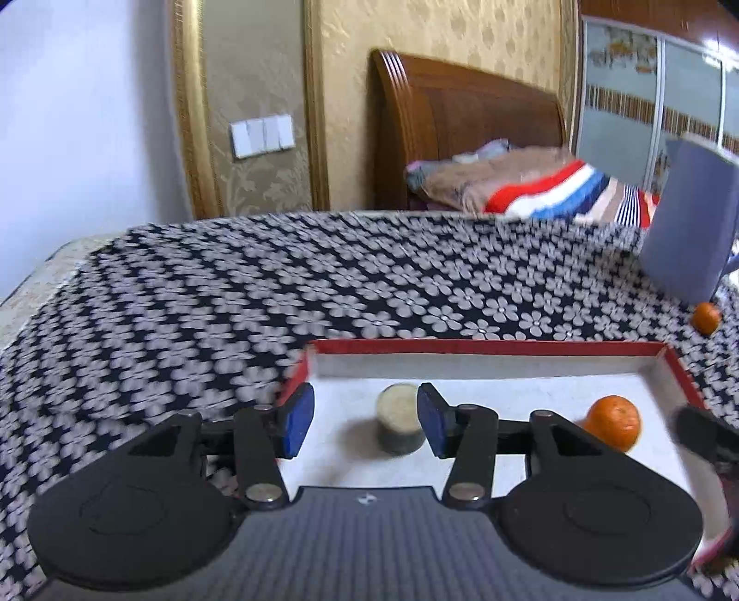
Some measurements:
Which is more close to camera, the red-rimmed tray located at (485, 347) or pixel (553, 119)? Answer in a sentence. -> The red-rimmed tray located at (485, 347) is the nearer one.
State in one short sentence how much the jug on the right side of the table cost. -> I can't tell from the photo what the jug cost.
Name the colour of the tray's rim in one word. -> Red
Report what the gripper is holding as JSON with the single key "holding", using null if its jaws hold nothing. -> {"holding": null}
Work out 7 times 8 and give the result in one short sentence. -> 7 times 8 is 56.
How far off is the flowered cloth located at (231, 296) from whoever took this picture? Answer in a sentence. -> I'd say 35.2 centimeters.
